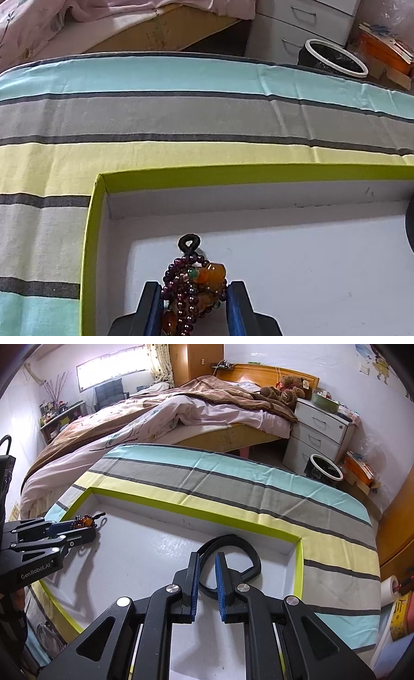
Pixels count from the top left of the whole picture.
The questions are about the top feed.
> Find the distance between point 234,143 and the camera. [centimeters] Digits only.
20.5
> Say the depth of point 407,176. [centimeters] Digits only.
17.4
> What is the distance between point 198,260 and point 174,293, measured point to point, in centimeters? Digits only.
2.0
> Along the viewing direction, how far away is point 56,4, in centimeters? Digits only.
47.6
